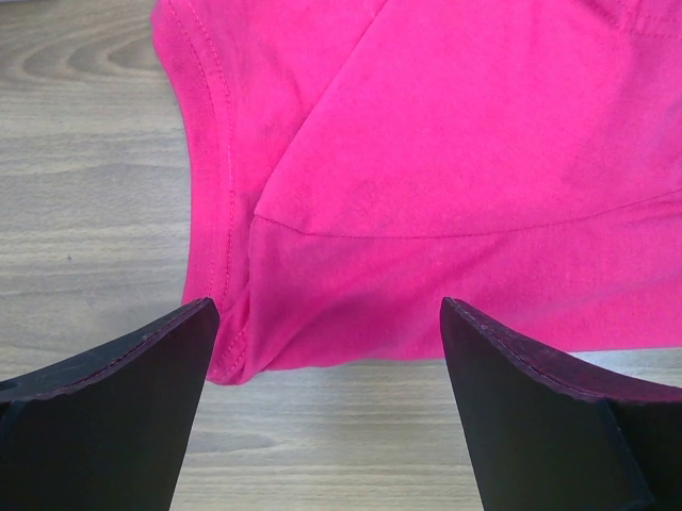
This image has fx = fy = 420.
- depth from camera for point [214, 460]
A: 4.9 cm B: 23.3 cm C: 10.7 cm
- B
- How far back from the lens is point [475, 299]?
A: 20.5 cm B: 4.2 cm C: 1.9 cm D: 9.3 cm
- A
- Camera distance of point [438, 109]?
A: 13.1 cm B: 20.1 cm
- B
- what is distance between point [524, 148] and point [651, 241]
A: 3.3 cm B: 15.7 cm C: 7.2 cm D: 1.5 cm
- C
- depth of point [227, 347]
A: 21.7 cm B: 103.5 cm C: 226.0 cm D: 47.4 cm
- A
- how far away is point [343, 91] from the camera in this shot
A: 44.2 cm B: 65.3 cm C: 30.0 cm D: 20.3 cm
- D
